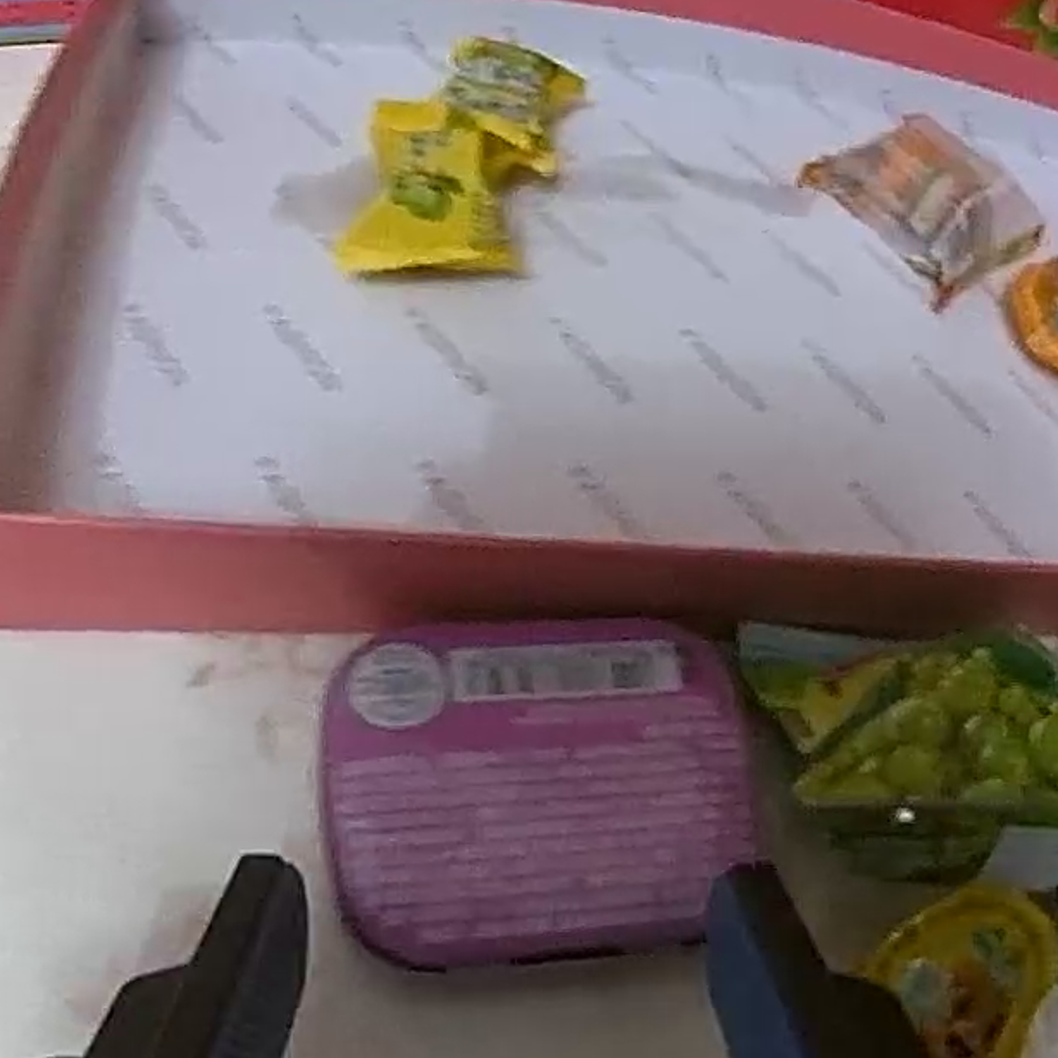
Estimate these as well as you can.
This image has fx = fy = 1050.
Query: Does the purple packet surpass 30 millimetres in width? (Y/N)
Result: Y
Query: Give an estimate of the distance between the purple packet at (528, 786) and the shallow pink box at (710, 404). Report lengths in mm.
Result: Approximately 92 millimetres.
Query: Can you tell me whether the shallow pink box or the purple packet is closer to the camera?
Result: the purple packet
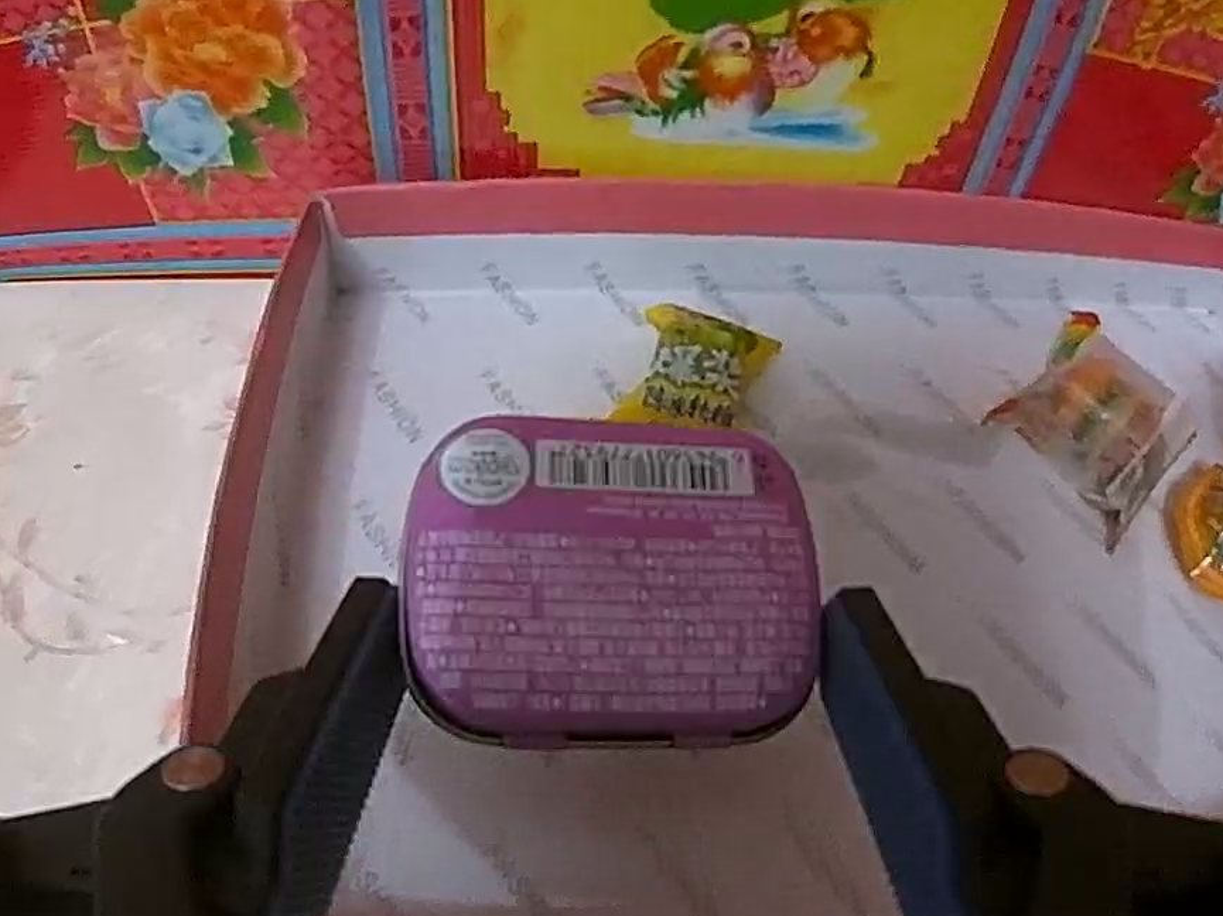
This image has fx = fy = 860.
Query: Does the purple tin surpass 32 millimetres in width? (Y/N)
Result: Y
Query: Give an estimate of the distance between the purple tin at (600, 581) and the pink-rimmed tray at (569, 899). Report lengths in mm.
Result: Approximately 68 millimetres.
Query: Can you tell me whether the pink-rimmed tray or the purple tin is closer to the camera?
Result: the purple tin
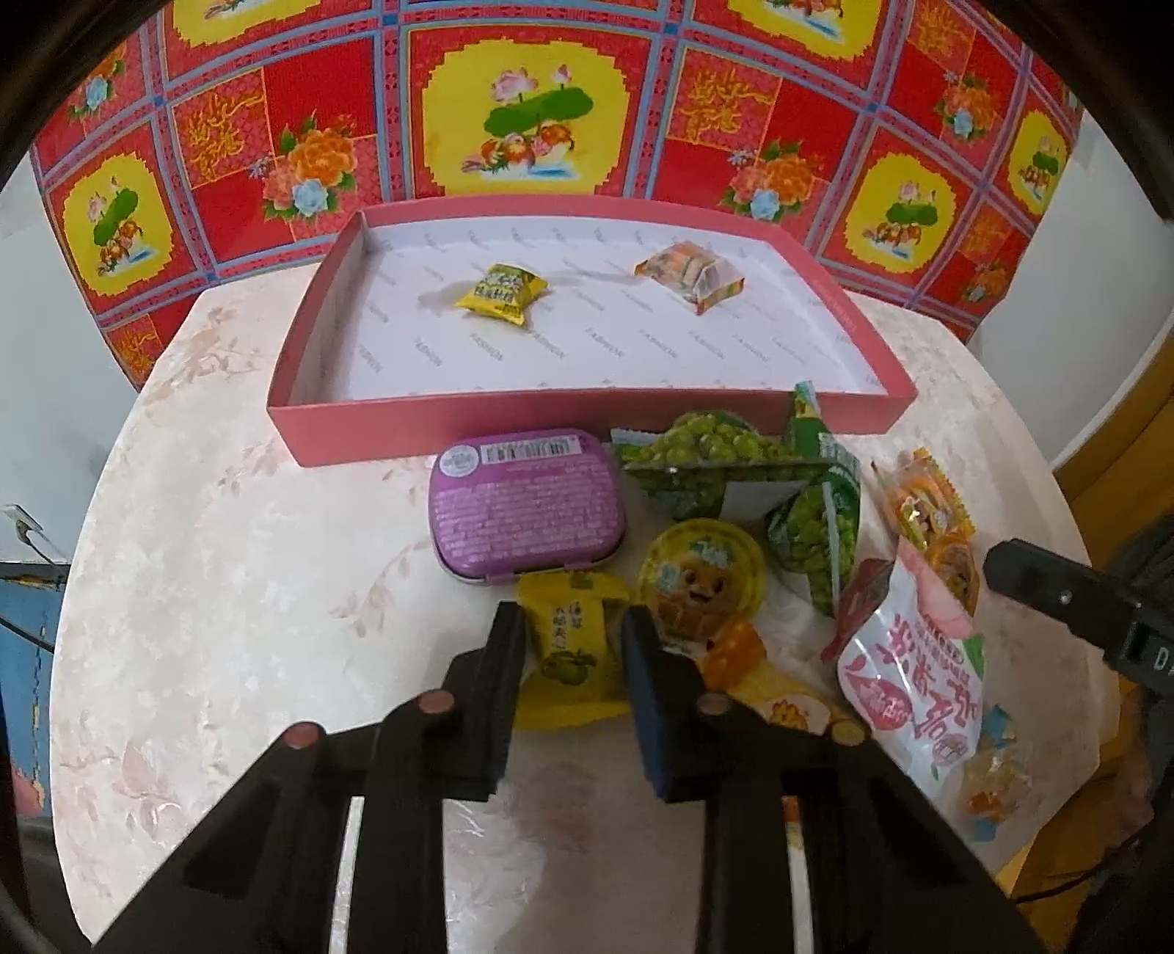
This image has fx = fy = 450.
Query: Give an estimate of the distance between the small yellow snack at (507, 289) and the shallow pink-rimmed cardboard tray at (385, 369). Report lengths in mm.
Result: Approximately 64 millimetres.
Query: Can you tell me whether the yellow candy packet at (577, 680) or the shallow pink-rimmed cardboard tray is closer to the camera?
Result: the yellow candy packet
